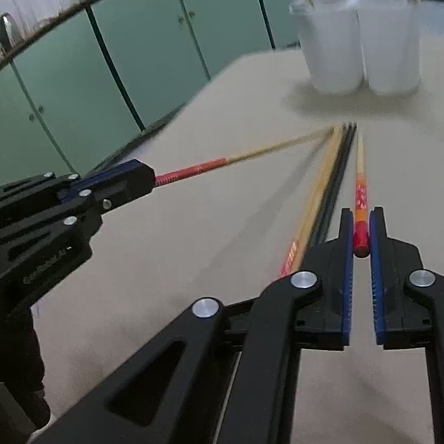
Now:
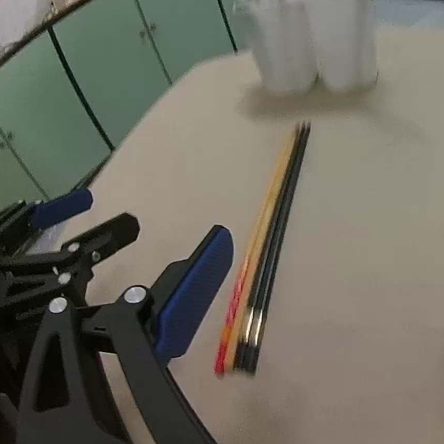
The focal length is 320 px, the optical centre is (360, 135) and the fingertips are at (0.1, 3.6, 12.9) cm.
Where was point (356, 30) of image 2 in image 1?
[404, 41]
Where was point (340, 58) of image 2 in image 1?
[387, 64]
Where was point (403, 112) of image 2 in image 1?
[443, 120]
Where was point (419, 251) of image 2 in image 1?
out of view
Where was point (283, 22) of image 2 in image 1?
[336, 27]
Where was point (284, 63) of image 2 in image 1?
[334, 64]
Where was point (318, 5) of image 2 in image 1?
[370, 15]
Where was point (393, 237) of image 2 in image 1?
[428, 232]
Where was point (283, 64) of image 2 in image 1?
[333, 66]
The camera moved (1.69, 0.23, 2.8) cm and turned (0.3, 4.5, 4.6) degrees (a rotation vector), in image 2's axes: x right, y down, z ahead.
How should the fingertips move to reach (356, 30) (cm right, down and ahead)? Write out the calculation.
Match in image 1: (404, 41)
Lens distortion: too large to triangulate
Estimated depth ≈ 30.7 cm
Right of the camera ≈ -0.4 cm
Down from the camera ≈ -10.4 cm
Offset = (right, down, depth) - fingertips = (-0.4, -10.4, 30.7) - (0.1, 3.6, 12.9) = (-0.5, -14.0, 17.8) cm
Would the fingertips close on that exact spot? no
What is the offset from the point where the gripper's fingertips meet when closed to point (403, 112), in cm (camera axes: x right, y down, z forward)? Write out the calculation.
Match in image 1: (443, 120)
Lens distortion: too large to triangulate
Estimated depth ≈ 30.3 cm
Right of the camera ≈ 4.2 cm
Down from the camera ≈ -2.1 cm
Offset = (right, down, depth) - fingertips = (4.2, -2.1, 30.3) - (0.1, 3.6, 12.9) = (4.1, -5.7, 17.4) cm
Would the fingertips close on that exact spot? no
